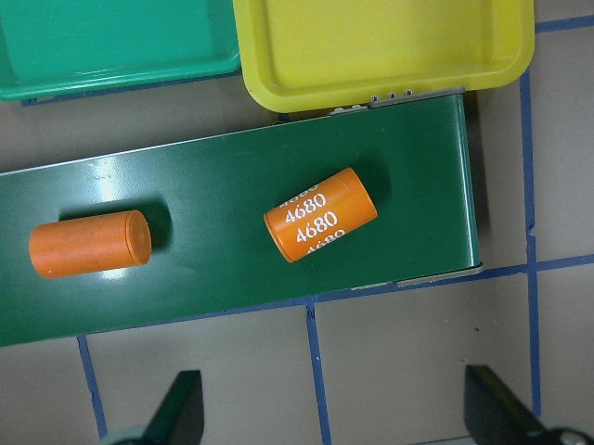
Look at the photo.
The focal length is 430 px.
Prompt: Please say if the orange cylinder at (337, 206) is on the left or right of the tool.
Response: right

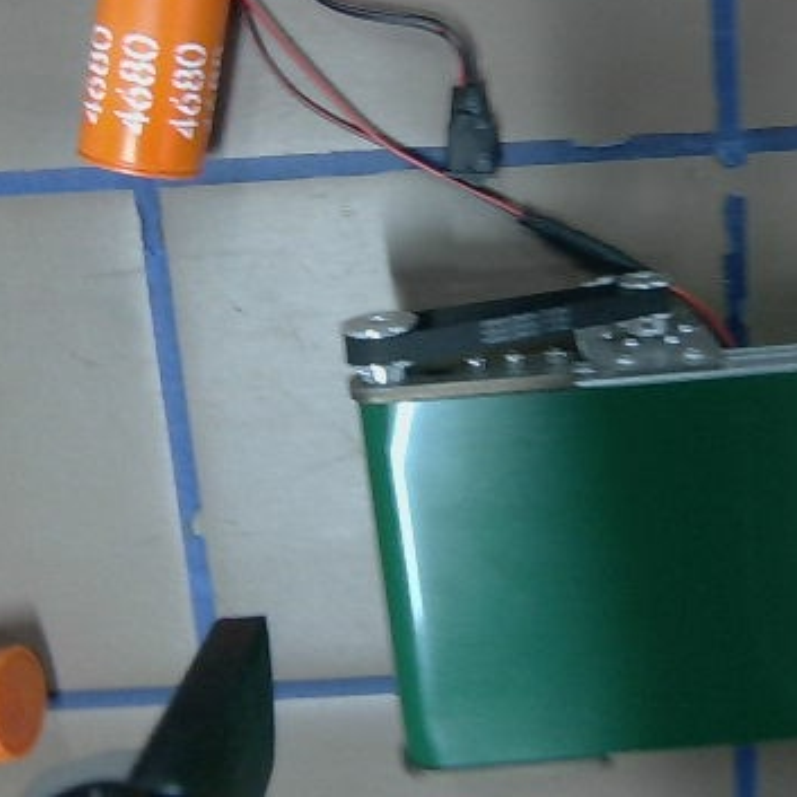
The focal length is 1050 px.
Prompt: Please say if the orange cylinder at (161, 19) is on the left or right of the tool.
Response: left

